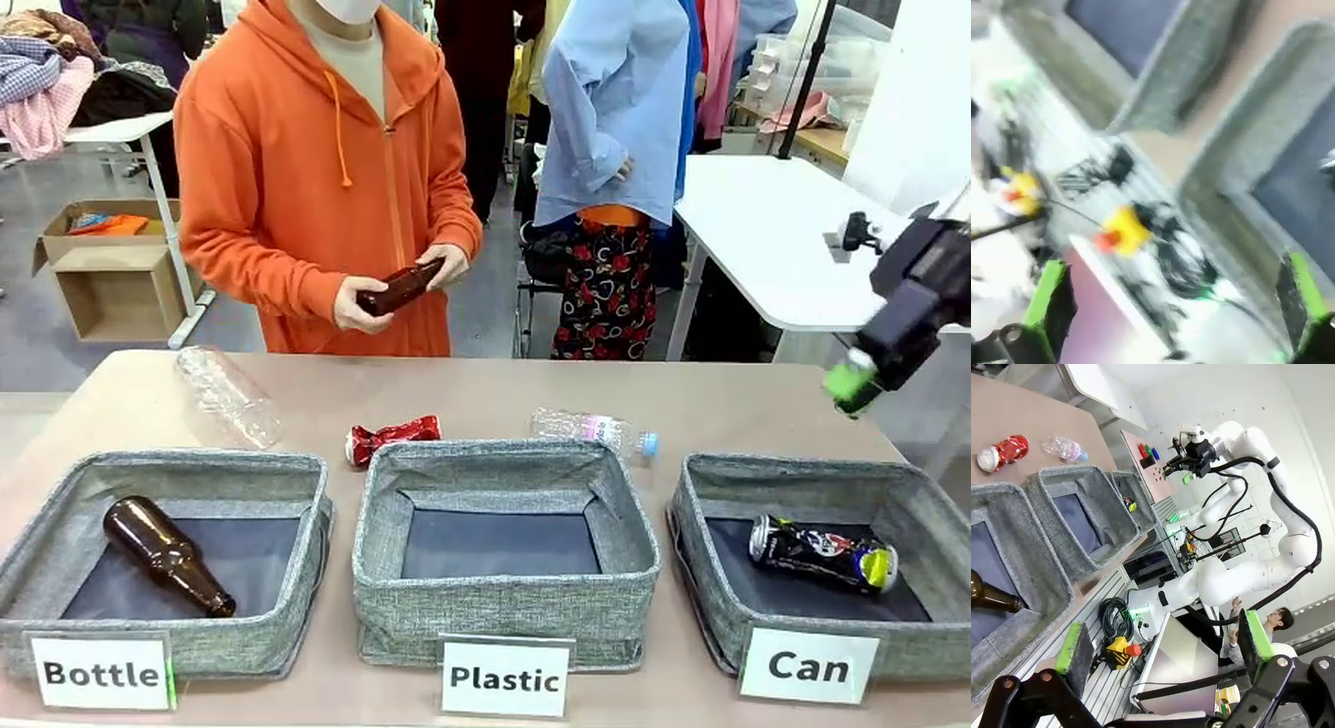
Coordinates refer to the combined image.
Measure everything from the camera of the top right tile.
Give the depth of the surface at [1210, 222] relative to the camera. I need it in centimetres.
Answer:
I'd say 36.2 cm.
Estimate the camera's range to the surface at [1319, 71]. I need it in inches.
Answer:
The camera is 11.8 in from the surface at [1319, 71].
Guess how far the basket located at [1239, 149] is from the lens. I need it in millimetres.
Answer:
374 mm from the camera.
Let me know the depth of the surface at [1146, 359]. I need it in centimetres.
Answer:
I'd say 72.5 cm.
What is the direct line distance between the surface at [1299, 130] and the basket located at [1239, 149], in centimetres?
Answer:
They're about 6.5 cm apart.
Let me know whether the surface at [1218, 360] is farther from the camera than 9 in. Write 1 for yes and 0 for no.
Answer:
1
